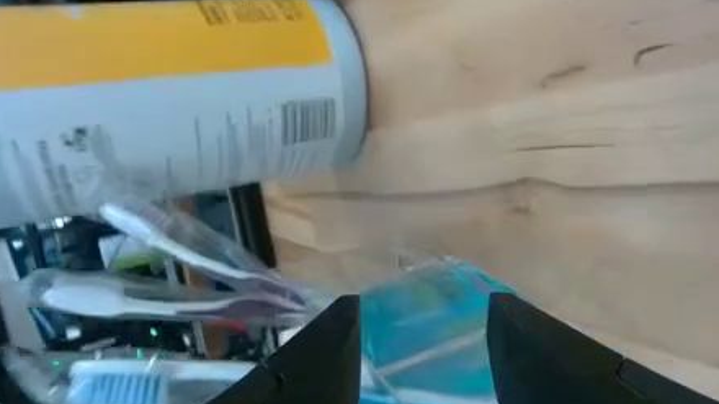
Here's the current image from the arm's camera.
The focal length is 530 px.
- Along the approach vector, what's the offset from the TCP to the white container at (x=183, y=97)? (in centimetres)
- 17.0 centimeters
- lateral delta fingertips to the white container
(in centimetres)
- 10.9 centimeters to the left
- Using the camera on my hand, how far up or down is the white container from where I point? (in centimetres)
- 2.6 centimeters up
